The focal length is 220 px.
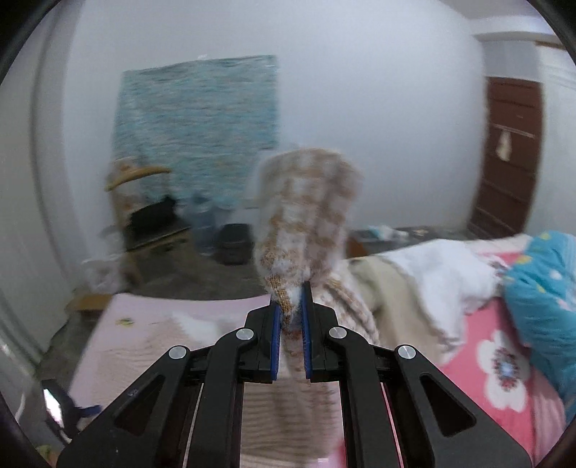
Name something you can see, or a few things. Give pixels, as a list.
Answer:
- pink floral blanket [504,366]
- brown door [507,158]

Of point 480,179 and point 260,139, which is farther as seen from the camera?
point 480,179

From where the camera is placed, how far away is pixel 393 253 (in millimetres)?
580

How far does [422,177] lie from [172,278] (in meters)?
2.27

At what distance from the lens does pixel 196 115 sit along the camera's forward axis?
1.30 meters

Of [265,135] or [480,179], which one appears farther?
[480,179]

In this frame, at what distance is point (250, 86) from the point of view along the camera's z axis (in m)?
1.28

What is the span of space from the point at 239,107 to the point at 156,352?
1.53 metres

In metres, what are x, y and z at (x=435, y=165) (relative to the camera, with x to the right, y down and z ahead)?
(1.400, -0.705, 1.782)

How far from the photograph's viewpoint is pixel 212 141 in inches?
55.90

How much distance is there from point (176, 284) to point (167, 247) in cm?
52.8

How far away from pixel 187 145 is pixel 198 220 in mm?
567

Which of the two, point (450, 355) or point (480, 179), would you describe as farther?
point (480, 179)

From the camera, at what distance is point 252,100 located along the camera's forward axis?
134.1 cm

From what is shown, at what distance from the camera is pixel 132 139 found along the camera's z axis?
1240mm

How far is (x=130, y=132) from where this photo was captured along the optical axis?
3.967ft

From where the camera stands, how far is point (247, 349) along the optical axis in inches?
2.82

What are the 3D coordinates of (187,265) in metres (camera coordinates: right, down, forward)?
(-0.768, 0.214, 1.441)
